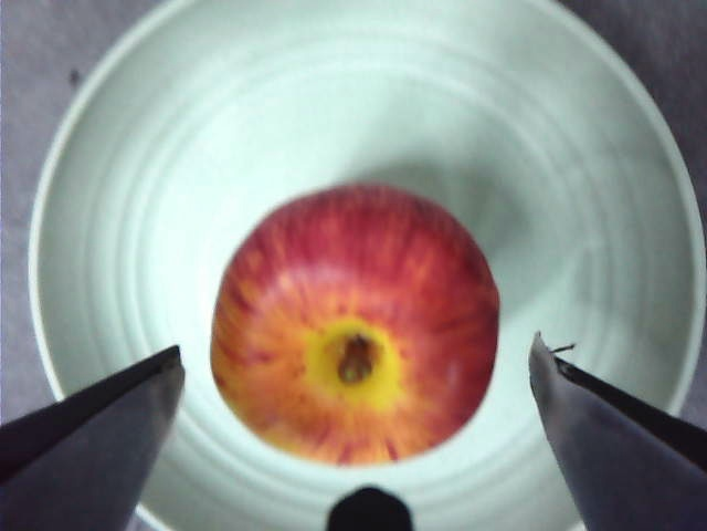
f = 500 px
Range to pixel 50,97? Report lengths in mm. 177
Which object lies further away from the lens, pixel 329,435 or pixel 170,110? pixel 170,110
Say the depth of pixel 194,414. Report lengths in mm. 176
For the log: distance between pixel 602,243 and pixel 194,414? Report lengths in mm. 146
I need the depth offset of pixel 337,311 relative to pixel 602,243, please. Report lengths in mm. -49
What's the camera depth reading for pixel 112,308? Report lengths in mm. 169
